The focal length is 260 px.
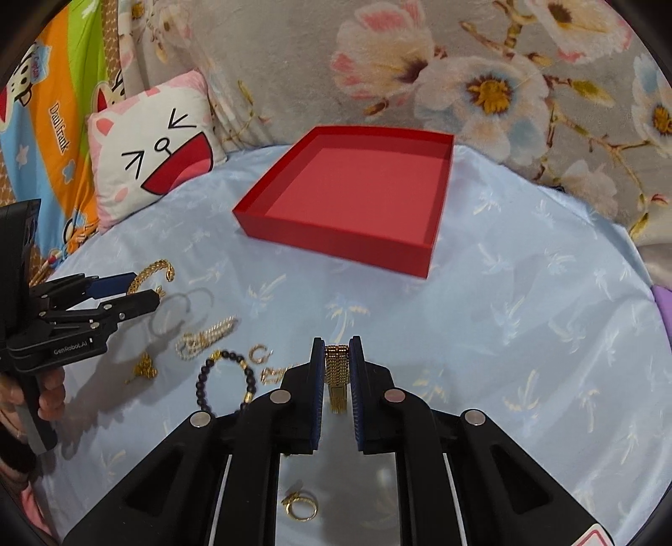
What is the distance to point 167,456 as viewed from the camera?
4.8 cm

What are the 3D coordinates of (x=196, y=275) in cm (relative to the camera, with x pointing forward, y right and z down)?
(29.1, -17.6, -0.9)

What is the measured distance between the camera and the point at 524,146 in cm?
28.6

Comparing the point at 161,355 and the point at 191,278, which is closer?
the point at 161,355

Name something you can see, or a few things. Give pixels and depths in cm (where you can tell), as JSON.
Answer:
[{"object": "bangle", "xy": [153, 271]}, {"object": "gold ring", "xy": [301, 506]}, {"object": "pearl bracelet", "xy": [208, 336]}, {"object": "gold hoop earring", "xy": [259, 353]}, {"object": "empty red box", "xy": [356, 189], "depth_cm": 35.2}, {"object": "gold link bracelet", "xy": [337, 369]}]

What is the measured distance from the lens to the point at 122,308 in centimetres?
13.9

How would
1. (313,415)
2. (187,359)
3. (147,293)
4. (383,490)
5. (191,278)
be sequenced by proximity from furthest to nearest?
(191,278) → (187,359) → (147,293) → (383,490) → (313,415)

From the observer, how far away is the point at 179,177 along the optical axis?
477 mm

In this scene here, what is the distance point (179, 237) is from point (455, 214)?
1.338 feet

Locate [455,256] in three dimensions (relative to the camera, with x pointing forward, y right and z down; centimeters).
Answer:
(26.5, 13.0, -2.8)

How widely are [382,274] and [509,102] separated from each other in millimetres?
320

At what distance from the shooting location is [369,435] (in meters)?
0.066

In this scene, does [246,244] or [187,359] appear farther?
[246,244]

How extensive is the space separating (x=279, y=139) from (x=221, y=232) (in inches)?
11.66

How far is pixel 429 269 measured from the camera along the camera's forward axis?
0.239 m

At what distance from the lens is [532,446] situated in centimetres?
12.7

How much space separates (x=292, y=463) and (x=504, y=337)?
0.203 m

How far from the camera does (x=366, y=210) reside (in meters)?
0.324
